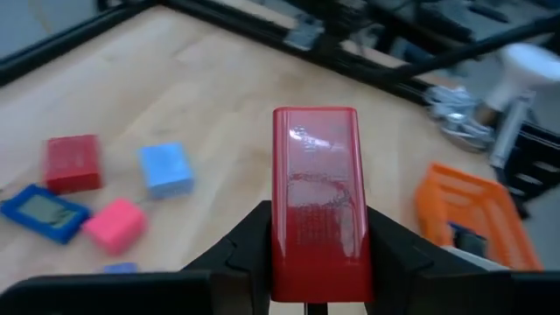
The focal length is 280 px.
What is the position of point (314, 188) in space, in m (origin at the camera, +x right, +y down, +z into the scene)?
(0.009, 0.008, 0.083)

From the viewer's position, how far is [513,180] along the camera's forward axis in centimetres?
64.2

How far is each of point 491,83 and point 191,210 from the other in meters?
0.554

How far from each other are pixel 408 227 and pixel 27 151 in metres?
0.458

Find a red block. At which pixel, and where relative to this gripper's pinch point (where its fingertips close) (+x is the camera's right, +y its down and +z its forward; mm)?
(316, 201), offset (0, -7, -28)

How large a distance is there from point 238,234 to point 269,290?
20 millimetres

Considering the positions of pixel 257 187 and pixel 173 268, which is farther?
pixel 257 187

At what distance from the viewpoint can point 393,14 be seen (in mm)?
757

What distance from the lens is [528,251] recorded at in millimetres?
321

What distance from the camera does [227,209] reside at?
12.69 inches

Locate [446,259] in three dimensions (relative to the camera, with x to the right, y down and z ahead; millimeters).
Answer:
(36, 22, 62)

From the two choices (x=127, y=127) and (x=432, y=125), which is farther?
(x=432, y=125)

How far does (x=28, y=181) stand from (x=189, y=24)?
40.9cm

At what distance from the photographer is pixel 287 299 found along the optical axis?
0.074 meters

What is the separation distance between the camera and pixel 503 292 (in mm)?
37

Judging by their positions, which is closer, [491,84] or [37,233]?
[37,233]

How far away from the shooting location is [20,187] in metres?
0.279

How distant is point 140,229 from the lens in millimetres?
268
